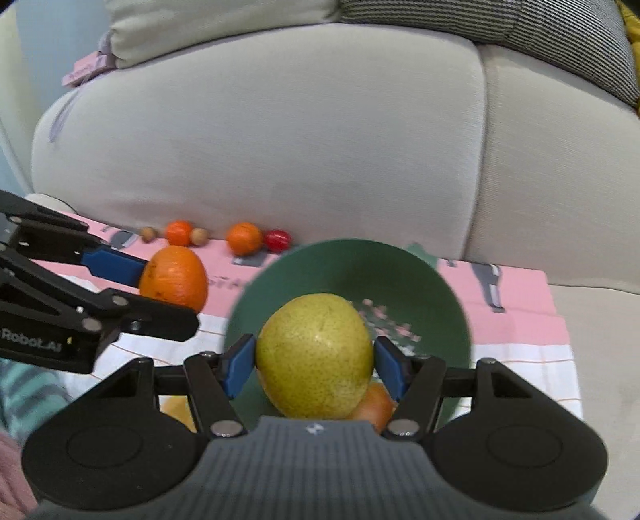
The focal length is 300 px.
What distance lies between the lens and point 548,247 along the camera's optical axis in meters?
0.323

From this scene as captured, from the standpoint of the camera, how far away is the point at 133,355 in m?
0.290

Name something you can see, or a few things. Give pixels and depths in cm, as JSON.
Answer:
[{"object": "speckled yellow-green pear", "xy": [314, 354], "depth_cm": 11.6}]

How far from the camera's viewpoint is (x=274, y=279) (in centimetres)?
26.9

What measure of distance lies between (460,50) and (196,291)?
0.380m

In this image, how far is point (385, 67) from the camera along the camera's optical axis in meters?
0.289

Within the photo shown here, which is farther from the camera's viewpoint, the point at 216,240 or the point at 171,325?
the point at 216,240

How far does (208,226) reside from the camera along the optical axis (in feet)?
1.396

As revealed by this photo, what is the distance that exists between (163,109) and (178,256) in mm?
334

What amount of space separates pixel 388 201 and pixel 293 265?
0.151m

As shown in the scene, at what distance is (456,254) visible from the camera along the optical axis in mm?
371

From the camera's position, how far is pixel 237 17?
0.999ft

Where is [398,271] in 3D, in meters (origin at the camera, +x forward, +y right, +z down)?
(0.266, 0.071, 0.010)

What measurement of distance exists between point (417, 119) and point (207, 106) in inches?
10.44

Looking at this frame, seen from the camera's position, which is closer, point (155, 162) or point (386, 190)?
point (386, 190)

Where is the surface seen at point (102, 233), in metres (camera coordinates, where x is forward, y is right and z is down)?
(0.429, -0.382, -0.049)

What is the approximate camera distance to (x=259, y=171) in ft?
1.206

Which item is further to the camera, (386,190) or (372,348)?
(386,190)
